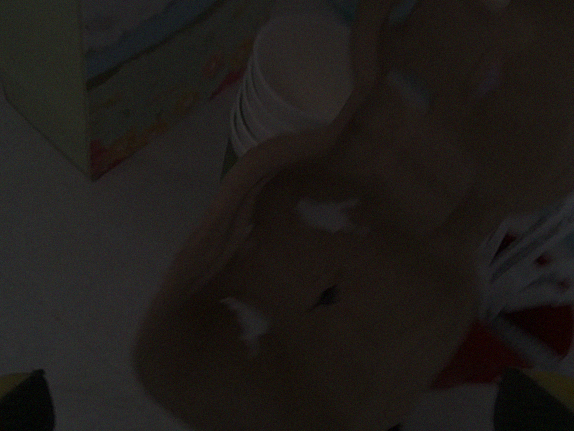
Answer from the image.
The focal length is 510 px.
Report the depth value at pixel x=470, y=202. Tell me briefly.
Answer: Roughly 17.6 cm.
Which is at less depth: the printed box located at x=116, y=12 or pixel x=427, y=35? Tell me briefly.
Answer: Looks like pixel x=427, y=35.
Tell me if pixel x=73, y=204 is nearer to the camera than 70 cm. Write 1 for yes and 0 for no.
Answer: 1
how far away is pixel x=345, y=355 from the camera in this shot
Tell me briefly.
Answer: 18.7 cm.
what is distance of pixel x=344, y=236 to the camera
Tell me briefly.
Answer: 18.8 cm or so.
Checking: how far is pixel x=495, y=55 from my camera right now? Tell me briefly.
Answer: 19.1 cm from the camera.
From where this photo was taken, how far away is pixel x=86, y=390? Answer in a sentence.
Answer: Its depth is about 34.5 cm.
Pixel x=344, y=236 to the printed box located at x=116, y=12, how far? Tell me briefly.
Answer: ~20.0 cm
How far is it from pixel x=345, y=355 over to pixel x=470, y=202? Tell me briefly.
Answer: approx 7.0 cm
